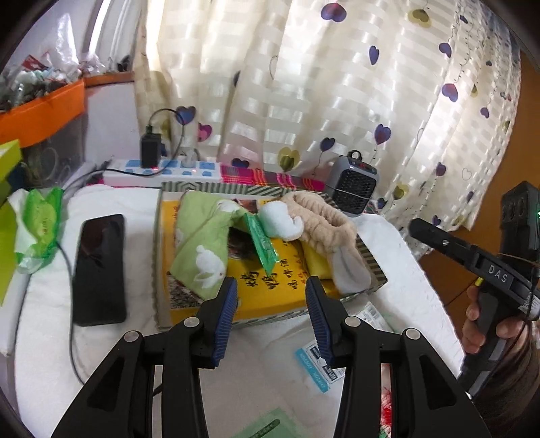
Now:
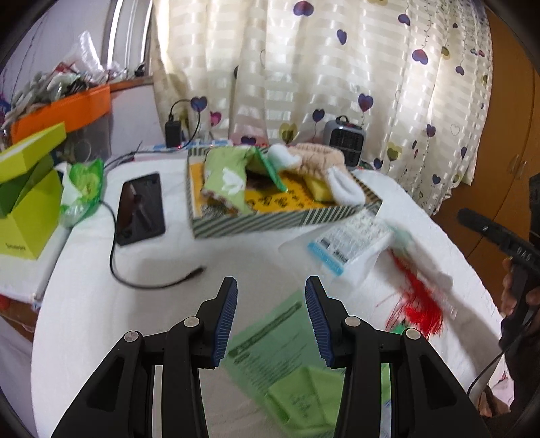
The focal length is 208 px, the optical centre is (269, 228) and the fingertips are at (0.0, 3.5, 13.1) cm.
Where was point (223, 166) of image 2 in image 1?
[198, 242]
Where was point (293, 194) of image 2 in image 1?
[286, 267]
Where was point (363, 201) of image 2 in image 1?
[368, 287]
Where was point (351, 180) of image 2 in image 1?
[360, 265]
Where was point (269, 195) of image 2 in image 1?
[256, 270]
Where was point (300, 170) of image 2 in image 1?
[299, 238]
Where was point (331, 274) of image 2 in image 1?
[315, 389]
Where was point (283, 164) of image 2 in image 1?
[279, 233]
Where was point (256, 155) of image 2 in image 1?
[244, 219]
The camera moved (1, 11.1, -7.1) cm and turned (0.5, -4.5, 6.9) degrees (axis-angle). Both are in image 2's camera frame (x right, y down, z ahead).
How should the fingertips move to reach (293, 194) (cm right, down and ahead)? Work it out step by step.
Same point in image 1: (286, 267)
Lens distortion: small
Corrected for the turn = (286, 267) rotated by (-0.5, 4.5, -6.9) degrees = (307, 266)
Disparity in y = 266 - 194 = 72 px
Pixels from centre = 266 - 228 = 38 px
Depth = (focal length * move down - pixels from centre * move ahead) / disparity = (208 * 11.1 - 38 * (-7.1)) / 72 = (2308.8 - (-269.8)) / 72 = 2578.6 / 72 = 35.8 cm
Right of the camera = (x - centre x) * depth / focal length = (293 - 269) * 35.8 / 208 = 4.1 cm
Down from the camera = (y - centre y) * depth / focal length = (194 - 228) * 35.8 / 208 = -5.9 cm
From the fingertips = (right, down, depth) - fingertips = (4.1, -5.9, 35.8) - (0.0, 3.5, 13.1) = (4.1, -9.4, 22.7) cm
Would the fingertips close on that exact spot? no
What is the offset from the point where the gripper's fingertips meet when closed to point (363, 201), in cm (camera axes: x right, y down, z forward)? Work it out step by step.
Same point in image 1: (368, 287)
Lens distortion: too large to triangulate
Depth by eye ~ 31.9 cm
Right of the camera ~ 15.7 cm
Down from the camera ~ -4.5 cm
From the fingertips = (right, down, depth) - fingertips = (15.7, -4.5, 31.9) - (0.0, 3.5, 13.1) = (15.7, -8.0, 18.8) cm
Would the fingertips close on that exact spot? no
